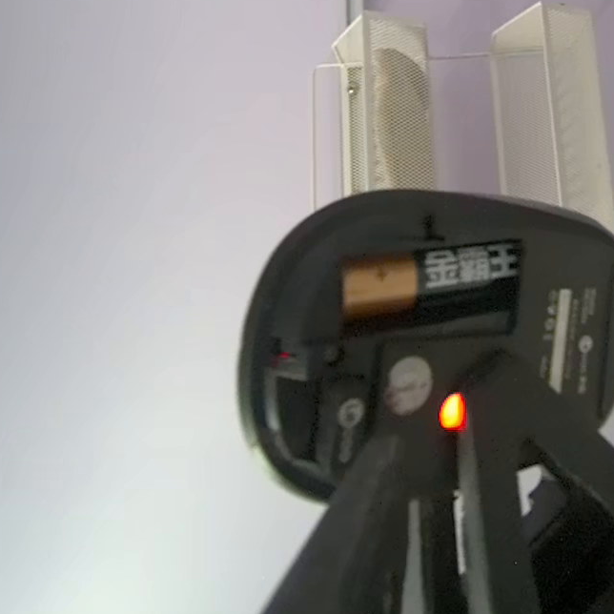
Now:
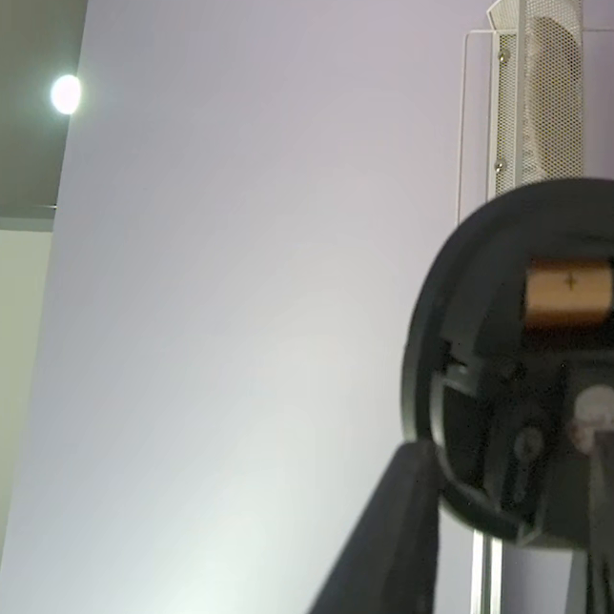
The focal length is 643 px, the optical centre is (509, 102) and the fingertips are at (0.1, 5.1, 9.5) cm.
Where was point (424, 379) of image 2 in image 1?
[258, 375]
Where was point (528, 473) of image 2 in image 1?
[352, 437]
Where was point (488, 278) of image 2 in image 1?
[309, 281]
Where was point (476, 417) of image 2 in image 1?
[306, 399]
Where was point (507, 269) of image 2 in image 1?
[325, 271]
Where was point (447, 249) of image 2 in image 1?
[273, 260]
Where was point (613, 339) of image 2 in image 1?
[420, 319]
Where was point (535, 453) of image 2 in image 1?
[357, 419]
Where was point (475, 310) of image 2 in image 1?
[299, 308]
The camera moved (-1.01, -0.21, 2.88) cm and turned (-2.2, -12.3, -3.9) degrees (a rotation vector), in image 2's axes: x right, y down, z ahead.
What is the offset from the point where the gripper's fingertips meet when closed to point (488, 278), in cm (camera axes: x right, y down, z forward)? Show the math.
Match in image 1: (309, 281)
Lens distortion: small
Corrected for the turn = (309, 281) rotated by (2.2, 12.3, 3.9) degrees = (444, 239)
Shift in x = 444 − 488 = -44 px
Pixels from centre = 444 − 509 = -65 px
Depth = (focal length × move right − pixels from centre × move ahead) ÷ shift = (643 × (-1.01) − (-65) × 2.88) ÷ (-44) = (-649.43 − (-187.2)) ÷ (-44) = -462.23 ÷ (-44) = 10.5 cm
Right of the camera ≈ -0.3 cm
Down from the camera ≈ 2.7 cm
From the fingertips = (right, down, depth) − fingertips = (-0.3, 2.7, 10.5) − (0.1, 5.1, 9.5) = (-0.4, -2.4, 1.0) cm
If I closed now, would that point be between the fingertips? no
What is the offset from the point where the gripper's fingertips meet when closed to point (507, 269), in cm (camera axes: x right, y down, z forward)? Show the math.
Match in image 1: (325, 271)
Lens distortion: small
Corrected for the turn = (325, 271) rotated by (2.2, 12.3, 3.9) degrees = (459, 231)
Shift in x = 459 − 507 = -48 px
Pixels from centre = 459 − 509 = -50 px
Depth = (focal length × move right − pixels from centre × move ahead) ÷ shift = (643 × (-1.01) − (-50) × 2.88) ÷ (-48) = (-649.43 − (-144)) ÷ (-48) = -505.43 ÷ (-48) = 10.5 cm
Right of the camera = (x − centre x) × depth ÷ focal length = (507 − 509) × 10.5 ÷ 643 = 0.0 cm
Down from the camera = (y − centre y) × depth ÷ focal length = (269 − 102) × 10.5 ÷ 643 = 2.7 cm
From the fingertips = (right, down, depth) − fingertips = (0.0, 2.7, 10.5) − (0.1, 5.1, 9.5) = (-0.1, -2.4, 1.0) cm
If I closed now, would that point be between the fingertips? no
